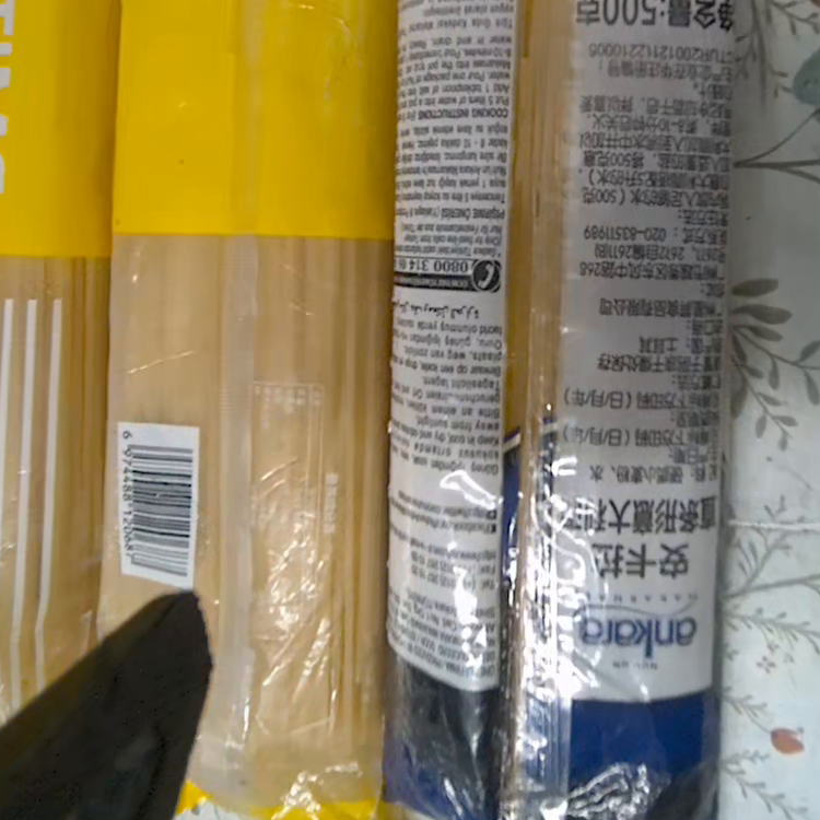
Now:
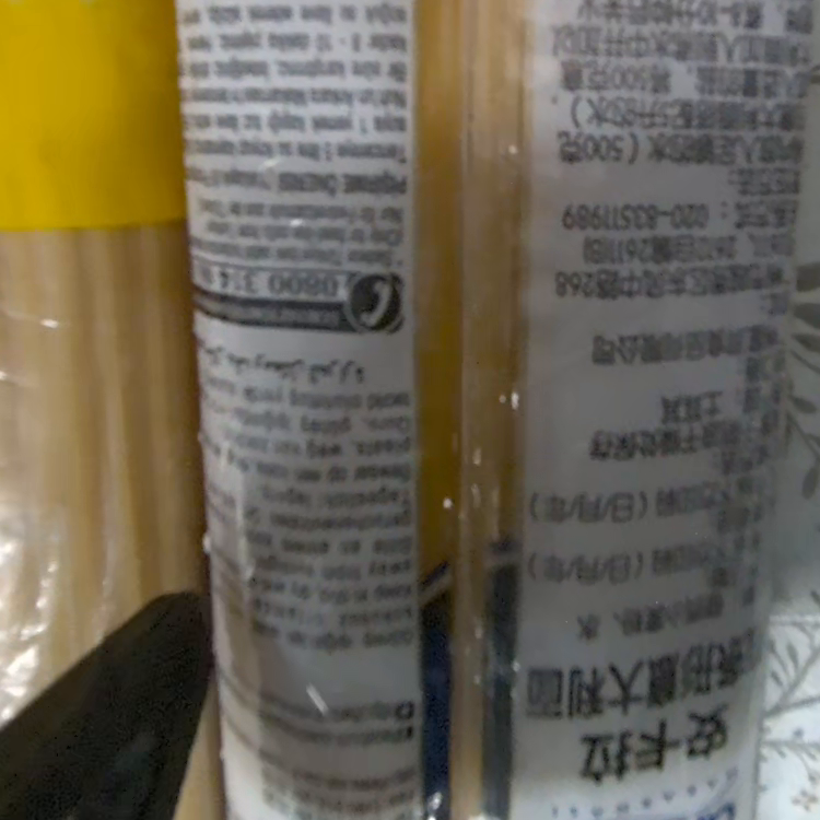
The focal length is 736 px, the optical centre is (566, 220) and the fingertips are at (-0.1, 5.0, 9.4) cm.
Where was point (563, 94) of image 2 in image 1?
[584, 168]
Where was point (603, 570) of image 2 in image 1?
[605, 438]
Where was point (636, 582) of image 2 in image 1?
[625, 448]
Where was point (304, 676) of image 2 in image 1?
[437, 487]
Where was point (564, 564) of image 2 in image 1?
[583, 432]
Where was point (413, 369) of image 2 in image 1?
[505, 314]
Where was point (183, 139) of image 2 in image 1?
[396, 193]
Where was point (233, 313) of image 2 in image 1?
[414, 282]
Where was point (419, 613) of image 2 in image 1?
[502, 456]
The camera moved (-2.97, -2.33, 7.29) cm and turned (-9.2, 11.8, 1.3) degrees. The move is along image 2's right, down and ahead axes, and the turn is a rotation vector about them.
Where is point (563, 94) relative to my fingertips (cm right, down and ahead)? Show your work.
Same point in image 1: (584, 168)
Lens distortion: small
Without the rotation = (584, 168) rotated by (9.2, -11.8, -1.3) degrees = (426, 46)
Disparity in x = 426 - 563 = -137 px
Pixels from centre = 426 - 566 = -140 px
Depth = (focal length × move right - pixels from centre × move ahead) / disparity = (736 × (-2.97) - (-140) × 7.29) / (-137) = (-2185.92 - (-1020.6)) / (-137) = -1165.32 / (-137) = 8.5 cm
Right of the camera = (x - centre x) × depth / focal length = (563 - 566) × 8.5 / 736 = 0.0 cm
Down from the camera = (y - centre y) × depth / focal length = (94 - 220) × 8.5 / 736 = -1.5 cm
Offset = (right, down, depth) - fingertips = (0.0, -1.5, 8.5) - (-0.1, 5.0, 9.4) = (0.1, -6.5, -0.9) cm
Between the fingers? no
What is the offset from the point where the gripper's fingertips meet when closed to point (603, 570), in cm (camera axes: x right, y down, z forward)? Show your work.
Same point in image 1: (605, 438)
Lens distortion: small
Without the rotation = (605, 438) rotated by (9.2, -11.8, -1.3) degrees = (457, 316)
Disparity in y = 316 - 570 = -254 px
Pixels from centre = 316 - 220 = 96 px
Depth = (focal length × move down - pixels from centre × move ahead) / disparity = (736 × (-2.33) - 96 × 7.29) / (-254) = (-1714.88 - 699.84) / (-254) = -2414.72 / (-254) = 9.5 cm
Right of the camera ≈ 0.5 cm
Down from the camera ≈ 4.2 cm
Offset = (right, down, depth) - fingertips = (0.5, 4.2, 9.5) - (-0.1, 5.0, 9.4) = (0.6, -0.8, 0.1) cm
Between the fingers? yes
